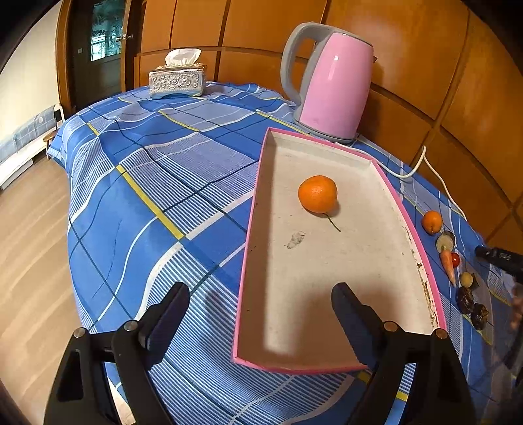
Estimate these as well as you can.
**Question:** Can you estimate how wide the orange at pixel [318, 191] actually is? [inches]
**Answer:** 1.5in.

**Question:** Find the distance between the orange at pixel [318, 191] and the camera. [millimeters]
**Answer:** 183mm.

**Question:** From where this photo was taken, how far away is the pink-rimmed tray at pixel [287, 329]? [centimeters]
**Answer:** 12.4cm.

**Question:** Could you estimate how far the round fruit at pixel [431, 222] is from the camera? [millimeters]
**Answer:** 232mm.

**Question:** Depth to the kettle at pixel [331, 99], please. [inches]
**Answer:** 11.8in.

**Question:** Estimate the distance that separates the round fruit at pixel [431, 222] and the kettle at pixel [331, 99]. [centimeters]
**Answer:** 27.5cm.

